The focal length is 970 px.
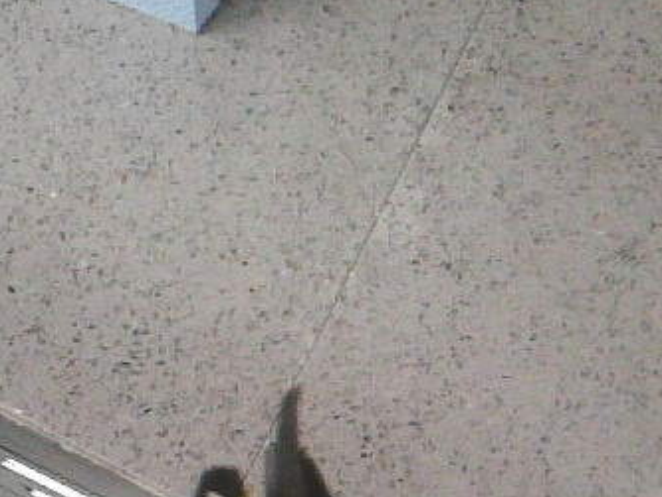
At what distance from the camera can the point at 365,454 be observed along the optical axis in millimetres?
315

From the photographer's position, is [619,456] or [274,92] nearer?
[619,456]

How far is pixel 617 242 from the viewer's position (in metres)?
0.36

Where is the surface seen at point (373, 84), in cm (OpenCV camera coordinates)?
(1.6, -6.3, 37.8)

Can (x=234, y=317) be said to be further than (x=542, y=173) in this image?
No

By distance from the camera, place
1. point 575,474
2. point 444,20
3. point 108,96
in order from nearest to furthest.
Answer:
point 575,474 → point 108,96 → point 444,20

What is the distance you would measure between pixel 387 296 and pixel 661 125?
12.7 centimetres

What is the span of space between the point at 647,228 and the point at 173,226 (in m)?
0.17

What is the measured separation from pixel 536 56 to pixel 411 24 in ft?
0.16

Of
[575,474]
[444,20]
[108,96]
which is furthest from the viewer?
[444,20]

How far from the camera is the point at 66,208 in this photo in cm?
34.3

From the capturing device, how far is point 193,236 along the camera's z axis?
34.3 centimetres

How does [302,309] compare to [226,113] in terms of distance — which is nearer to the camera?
[302,309]

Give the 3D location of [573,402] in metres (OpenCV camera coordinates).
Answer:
(0.079, 0.051, 0.329)

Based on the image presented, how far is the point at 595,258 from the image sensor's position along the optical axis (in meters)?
0.35

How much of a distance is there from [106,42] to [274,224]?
0.337 feet

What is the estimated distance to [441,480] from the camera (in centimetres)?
31.3

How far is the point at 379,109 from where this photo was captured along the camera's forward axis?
373 mm

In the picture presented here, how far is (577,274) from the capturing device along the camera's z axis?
0.35 meters

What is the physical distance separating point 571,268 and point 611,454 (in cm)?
6.6

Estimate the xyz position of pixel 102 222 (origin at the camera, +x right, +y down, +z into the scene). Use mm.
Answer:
(-81, -9, 342)

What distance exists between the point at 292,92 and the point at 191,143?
45mm

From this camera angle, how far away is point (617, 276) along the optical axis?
35.1 centimetres
